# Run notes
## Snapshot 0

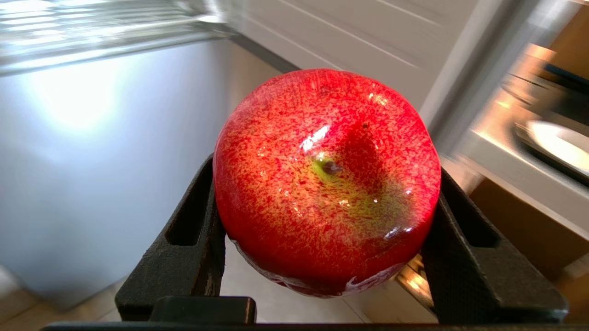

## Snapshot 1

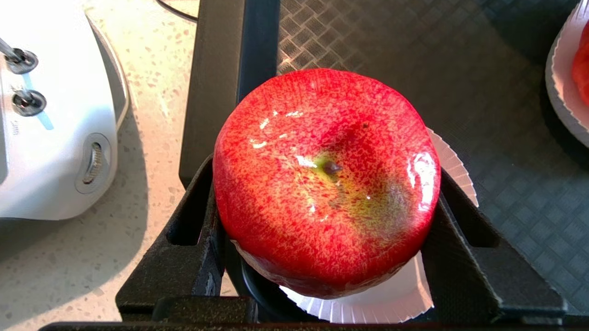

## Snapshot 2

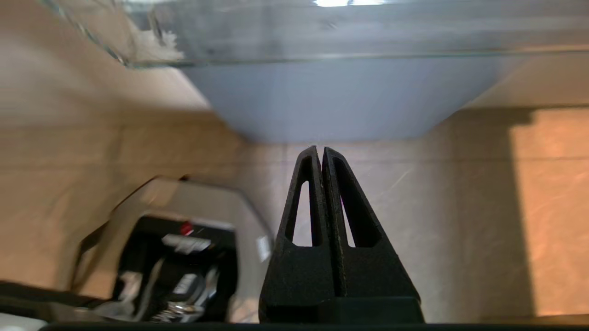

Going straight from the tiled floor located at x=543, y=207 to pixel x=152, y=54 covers 1220 mm.
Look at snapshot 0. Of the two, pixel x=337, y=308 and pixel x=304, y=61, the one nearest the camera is pixel x=304, y=61.
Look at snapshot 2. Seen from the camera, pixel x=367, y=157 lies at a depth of 1057 mm.
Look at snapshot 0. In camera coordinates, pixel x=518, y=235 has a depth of 993 mm.
